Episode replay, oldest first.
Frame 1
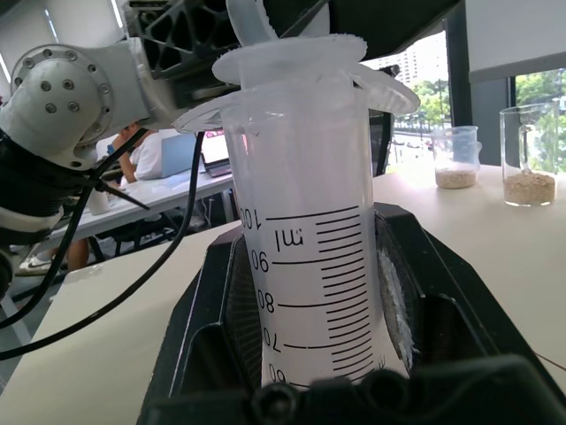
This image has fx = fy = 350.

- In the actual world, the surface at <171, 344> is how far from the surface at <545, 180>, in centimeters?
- About 50.5 cm
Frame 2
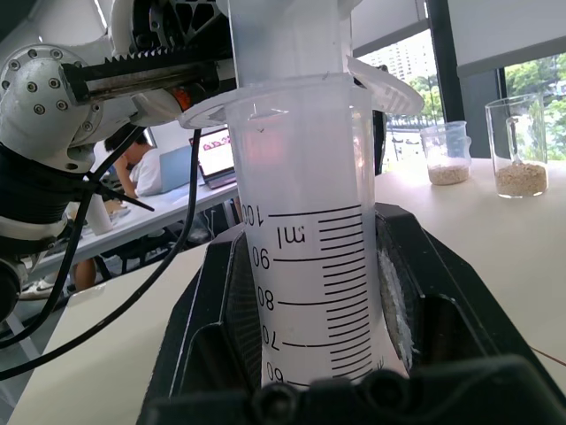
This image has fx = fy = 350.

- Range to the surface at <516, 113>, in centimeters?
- About 41.0 cm
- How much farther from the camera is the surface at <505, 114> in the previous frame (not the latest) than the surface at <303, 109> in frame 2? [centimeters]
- 35.0 cm
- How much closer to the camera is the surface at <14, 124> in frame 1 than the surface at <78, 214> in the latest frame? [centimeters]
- 4.6 cm
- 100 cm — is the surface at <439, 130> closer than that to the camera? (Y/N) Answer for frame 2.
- Y
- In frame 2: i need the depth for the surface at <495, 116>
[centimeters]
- About 42.4 cm
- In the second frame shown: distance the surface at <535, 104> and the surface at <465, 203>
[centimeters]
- About 14.4 cm
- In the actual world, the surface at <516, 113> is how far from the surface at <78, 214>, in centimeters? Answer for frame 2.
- About 46.6 cm
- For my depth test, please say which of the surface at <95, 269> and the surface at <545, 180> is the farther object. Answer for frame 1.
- The surface at <95, 269>
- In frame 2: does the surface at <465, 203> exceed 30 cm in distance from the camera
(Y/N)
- Y
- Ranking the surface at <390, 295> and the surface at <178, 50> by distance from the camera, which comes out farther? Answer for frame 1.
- The surface at <178, 50>
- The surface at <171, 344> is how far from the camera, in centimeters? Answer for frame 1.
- About 6.0 cm
